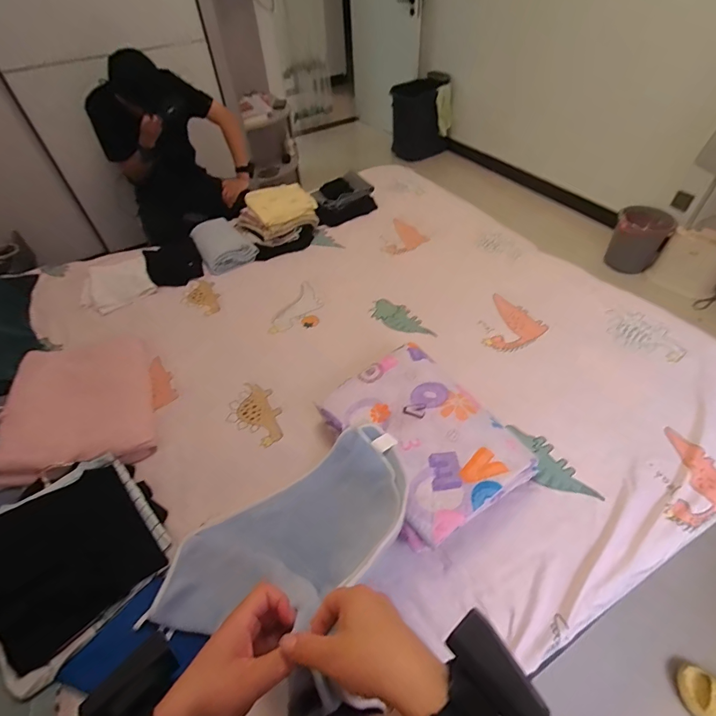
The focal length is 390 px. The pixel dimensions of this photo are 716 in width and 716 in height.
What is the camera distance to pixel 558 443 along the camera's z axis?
0.986m

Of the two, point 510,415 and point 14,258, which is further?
point 14,258

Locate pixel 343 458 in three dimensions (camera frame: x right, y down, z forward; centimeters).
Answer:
(-3.3, 23.4, 91.6)

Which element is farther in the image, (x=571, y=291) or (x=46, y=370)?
(x=571, y=291)

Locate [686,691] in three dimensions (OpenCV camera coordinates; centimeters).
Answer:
(84.9, 86.2, 101.9)

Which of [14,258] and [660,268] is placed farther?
[660,268]

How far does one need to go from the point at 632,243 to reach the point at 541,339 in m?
1.502

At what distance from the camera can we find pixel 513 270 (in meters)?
1.453

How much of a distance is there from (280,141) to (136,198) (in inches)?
35.72

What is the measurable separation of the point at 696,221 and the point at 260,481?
2422 mm

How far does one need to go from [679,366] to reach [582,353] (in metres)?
0.244

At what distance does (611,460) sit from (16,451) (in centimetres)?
145.0

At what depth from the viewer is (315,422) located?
1073 mm

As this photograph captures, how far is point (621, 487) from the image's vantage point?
0.899 metres

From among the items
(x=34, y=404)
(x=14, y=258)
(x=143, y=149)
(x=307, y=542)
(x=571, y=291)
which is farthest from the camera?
(x=14, y=258)

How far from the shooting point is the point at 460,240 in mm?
1613

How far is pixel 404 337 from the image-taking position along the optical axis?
1261 millimetres

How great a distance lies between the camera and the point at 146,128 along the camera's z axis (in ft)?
4.693

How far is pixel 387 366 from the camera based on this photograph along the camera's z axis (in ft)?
3.444

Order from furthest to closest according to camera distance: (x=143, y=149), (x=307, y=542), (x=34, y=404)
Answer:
(x=143, y=149) → (x=34, y=404) → (x=307, y=542)

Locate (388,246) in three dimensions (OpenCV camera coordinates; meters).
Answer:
(0.124, -0.454, 1.605)

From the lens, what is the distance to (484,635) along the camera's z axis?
269mm

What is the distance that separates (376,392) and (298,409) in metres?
0.240
